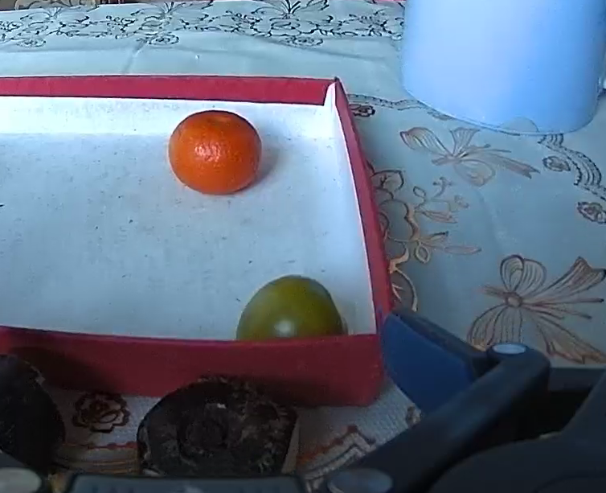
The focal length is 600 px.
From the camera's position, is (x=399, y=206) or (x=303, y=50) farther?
(x=303, y=50)

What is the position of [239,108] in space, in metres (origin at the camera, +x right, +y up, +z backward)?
(-0.034, 0.074, -0.314)

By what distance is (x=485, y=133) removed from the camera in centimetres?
34.5

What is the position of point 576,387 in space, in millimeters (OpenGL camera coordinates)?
(44, -23, -87)

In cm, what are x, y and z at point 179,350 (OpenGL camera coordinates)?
(-3.3, -2.9, -16.2)

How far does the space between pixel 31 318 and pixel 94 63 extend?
274 millimetres

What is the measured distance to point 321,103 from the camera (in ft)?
1.037

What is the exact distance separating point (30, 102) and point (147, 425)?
23.3cm

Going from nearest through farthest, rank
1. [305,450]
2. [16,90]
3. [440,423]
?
[440,423]
[305,450]
[16,90]

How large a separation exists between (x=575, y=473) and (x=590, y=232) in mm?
234

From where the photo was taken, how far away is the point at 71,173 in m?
0.284

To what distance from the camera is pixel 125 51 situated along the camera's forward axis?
43.8cm

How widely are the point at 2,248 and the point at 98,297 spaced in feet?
0.187

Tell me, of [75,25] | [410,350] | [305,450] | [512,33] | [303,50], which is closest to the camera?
[410,350]

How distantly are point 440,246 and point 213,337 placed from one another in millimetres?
109

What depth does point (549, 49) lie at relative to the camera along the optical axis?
1.091 ft

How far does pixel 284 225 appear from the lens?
0.853 feet

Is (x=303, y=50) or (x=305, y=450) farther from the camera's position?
(x=303, y=50)

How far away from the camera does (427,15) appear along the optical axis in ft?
1.179

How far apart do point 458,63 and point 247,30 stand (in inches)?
8.59

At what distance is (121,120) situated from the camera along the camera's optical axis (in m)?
0.315

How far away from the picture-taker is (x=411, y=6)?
379 mm

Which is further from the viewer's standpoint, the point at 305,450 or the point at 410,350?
the point at 305,450
